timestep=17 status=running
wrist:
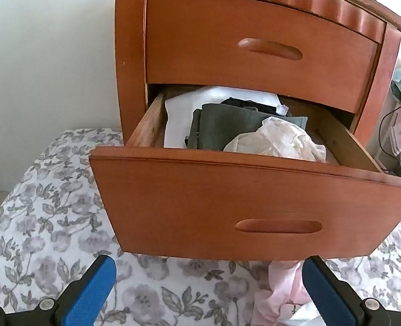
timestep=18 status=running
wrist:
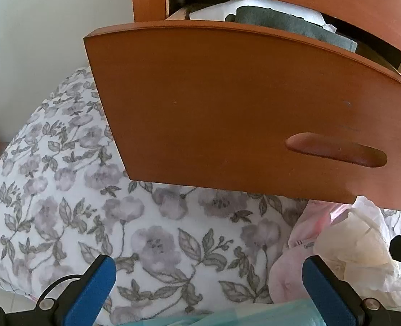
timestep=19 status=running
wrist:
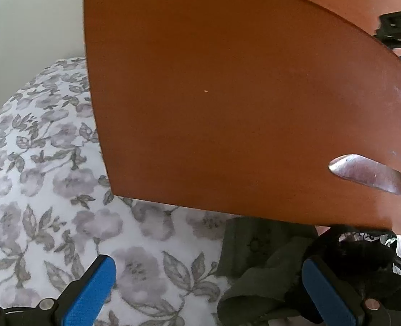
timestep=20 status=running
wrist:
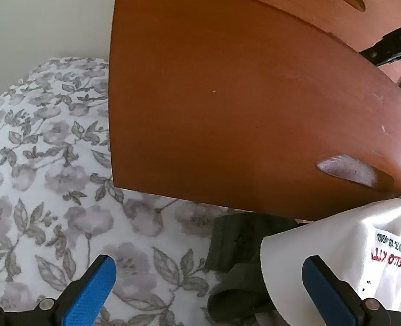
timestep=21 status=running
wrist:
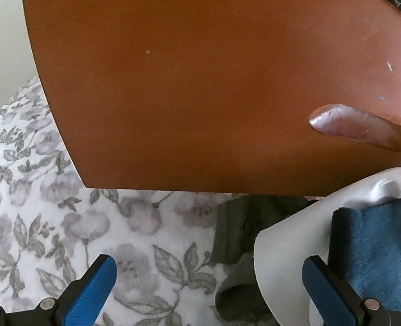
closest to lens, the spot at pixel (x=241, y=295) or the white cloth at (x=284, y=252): the white cloth at (x=284, y=252)
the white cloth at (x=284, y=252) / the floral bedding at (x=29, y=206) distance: 33.5 centimetres
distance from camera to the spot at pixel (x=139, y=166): 13.1 centimetres
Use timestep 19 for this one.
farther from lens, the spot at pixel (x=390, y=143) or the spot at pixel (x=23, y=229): the spot at pixel (x=23, y=229)
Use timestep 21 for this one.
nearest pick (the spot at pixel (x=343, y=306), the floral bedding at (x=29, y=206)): the spot at pixel (x=343, y=306)
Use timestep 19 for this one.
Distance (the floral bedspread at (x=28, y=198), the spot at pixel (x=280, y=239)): 36.1 centimetres
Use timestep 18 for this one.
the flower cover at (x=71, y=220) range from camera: 31.1 centimetres
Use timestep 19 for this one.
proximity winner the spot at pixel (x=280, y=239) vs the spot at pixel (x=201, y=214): the spot at pixel (x=280, y=239)
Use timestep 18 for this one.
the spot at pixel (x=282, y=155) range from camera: 16.5 centimetres
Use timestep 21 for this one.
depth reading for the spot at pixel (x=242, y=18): 7.0 centimetres
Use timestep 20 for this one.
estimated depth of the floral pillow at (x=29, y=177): 27.3 centimetres
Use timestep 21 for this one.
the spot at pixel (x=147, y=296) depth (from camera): 19.9 centimetres
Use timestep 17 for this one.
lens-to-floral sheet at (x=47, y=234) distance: 38.9 centimetres
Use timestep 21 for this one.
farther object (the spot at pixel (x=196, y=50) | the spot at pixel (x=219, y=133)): the spot at pixel (x=219, y=133)
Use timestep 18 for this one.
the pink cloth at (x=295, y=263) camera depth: 22.8 centimetres
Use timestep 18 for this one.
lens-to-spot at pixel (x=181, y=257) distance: 28.0 centimetres
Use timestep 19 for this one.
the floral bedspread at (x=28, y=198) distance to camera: 25.9 centimetres
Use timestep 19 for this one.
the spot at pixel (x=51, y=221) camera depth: 24.6 centimetres
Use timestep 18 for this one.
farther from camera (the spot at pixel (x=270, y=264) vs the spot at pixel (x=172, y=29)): the spot at pixel (x=270, y=264)
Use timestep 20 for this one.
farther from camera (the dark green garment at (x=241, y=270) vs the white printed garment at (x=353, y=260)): the dark green garment
